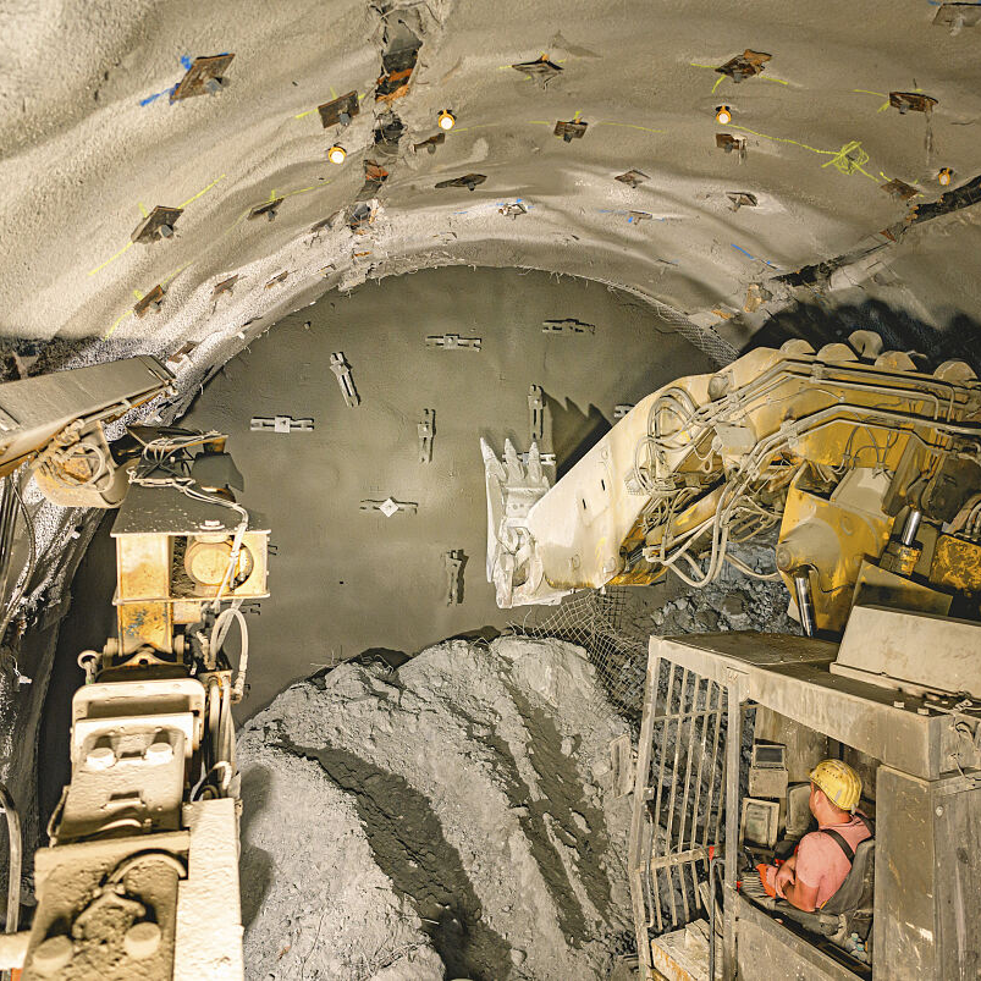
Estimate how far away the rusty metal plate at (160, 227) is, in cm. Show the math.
Endpoints: (131, 241), (181, 208)
Actual size ~ 26.5 cm
Size in the image = sqrt((181 - 131)**2 + (241 - 208)**2) = 60 px
Focal length ~ 700 px
Depth = focal length * actual size / size in the image = 700 * 26.5 / 60 = 309.2 cm
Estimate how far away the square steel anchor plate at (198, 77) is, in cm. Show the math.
Endpoints: (170, 100), (234, 55)
Actual size ~ 27.2 cm
Size in the image = sqrt((234 - 170)**2 + (100 - 55)**2) = 78 px
Depth = focal length * actual size / size in the image = 700 * 27.2 / 78 = 244.1 cm
